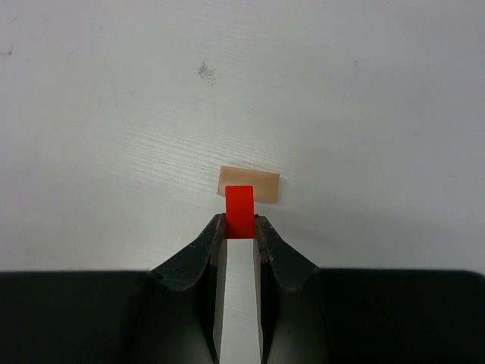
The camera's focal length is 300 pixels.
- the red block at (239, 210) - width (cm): 1.3
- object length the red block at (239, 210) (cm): 2.4
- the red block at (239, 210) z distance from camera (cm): 13.9
